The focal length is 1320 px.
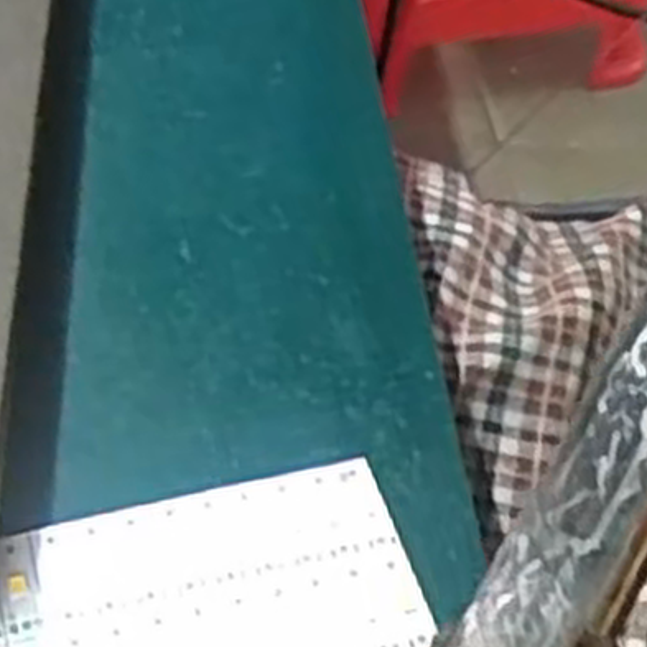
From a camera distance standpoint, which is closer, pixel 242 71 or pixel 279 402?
pixel 279 402

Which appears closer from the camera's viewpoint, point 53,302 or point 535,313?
point 53,302

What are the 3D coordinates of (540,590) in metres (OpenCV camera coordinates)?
(0.026, 0.032, 0.165)

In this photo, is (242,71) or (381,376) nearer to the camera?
(381,376)

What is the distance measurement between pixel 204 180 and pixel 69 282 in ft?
0.13

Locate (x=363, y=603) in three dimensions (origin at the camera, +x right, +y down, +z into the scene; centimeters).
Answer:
(0.6, 4.4, 21.4)

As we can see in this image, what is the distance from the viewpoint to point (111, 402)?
231 millimetres

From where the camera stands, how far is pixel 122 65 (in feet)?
0.92

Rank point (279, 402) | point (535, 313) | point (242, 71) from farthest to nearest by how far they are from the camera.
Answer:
point (535, 313) > point (242, 71) > point (279, 402)

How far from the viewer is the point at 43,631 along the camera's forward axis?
20.3cm

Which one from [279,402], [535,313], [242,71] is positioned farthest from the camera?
[535,313]

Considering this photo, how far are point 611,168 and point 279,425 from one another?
45.19 inches

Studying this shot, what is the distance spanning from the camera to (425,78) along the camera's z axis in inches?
51.20

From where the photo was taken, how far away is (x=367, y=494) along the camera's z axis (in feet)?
0.74

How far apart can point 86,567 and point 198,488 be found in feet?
0.08

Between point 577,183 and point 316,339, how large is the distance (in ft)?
3.68

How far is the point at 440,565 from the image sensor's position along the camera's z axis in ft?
0.73

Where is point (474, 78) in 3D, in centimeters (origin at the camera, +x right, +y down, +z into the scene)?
(15.5, -25.0, 133.8)

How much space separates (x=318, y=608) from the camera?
0.699ft

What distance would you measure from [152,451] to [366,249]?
0.210 feet

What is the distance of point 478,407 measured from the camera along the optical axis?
1.006ft

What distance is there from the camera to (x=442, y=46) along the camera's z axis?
1285 mm
